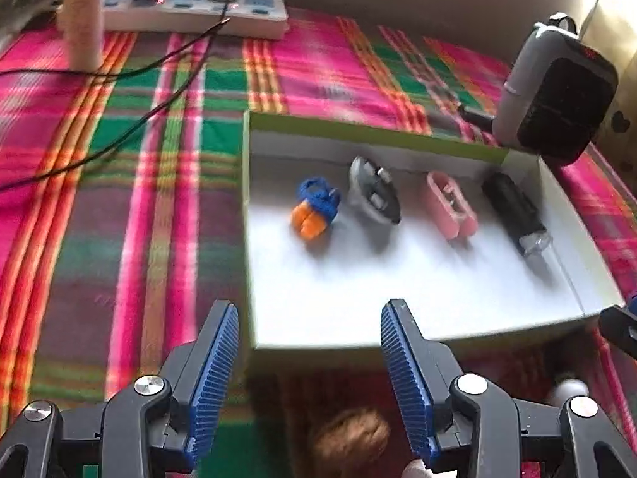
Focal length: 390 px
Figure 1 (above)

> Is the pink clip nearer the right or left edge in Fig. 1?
right
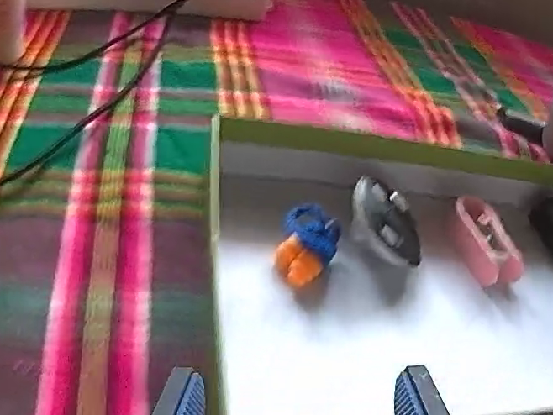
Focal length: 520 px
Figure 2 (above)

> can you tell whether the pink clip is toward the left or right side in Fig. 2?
right
